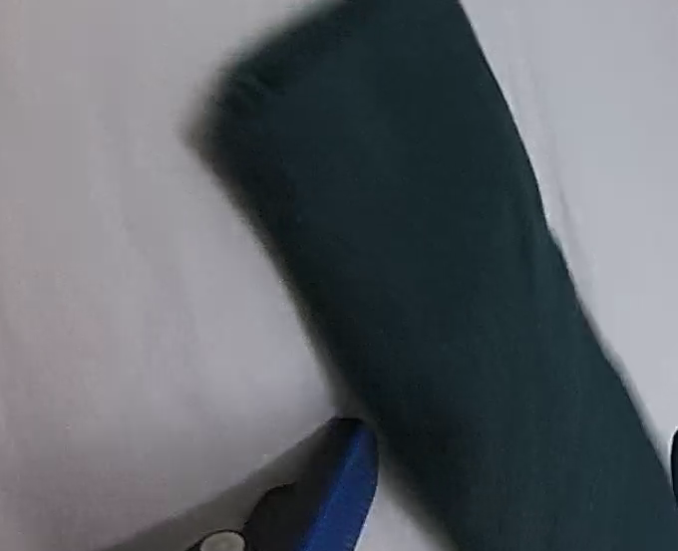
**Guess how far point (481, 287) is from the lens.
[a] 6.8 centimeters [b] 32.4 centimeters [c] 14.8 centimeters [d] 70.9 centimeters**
c

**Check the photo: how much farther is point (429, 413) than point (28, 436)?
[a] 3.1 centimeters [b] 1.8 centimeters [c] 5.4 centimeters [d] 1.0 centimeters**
c

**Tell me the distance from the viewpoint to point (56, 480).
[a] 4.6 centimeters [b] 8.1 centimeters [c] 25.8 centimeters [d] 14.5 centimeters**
b

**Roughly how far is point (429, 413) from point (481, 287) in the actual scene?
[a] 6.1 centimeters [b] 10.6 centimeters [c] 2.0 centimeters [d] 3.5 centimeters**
d

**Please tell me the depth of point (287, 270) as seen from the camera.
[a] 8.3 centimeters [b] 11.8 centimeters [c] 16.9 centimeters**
b

